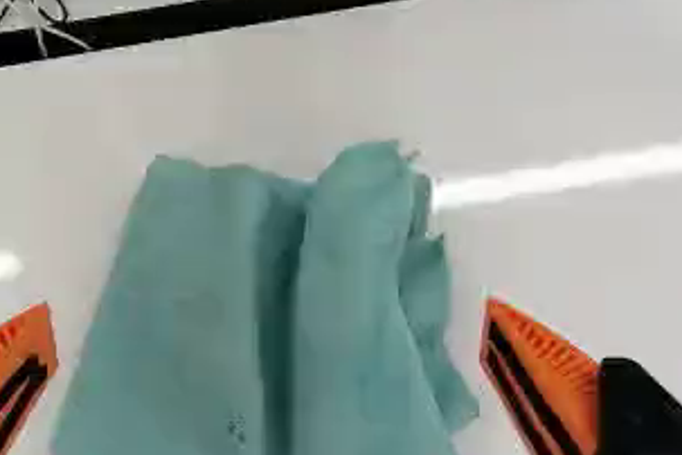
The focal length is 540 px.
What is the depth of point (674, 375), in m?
0.30
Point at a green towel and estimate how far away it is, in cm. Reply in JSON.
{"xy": [268, 393], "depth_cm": 27.5}
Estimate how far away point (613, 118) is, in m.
0.37
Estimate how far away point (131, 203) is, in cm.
34.5
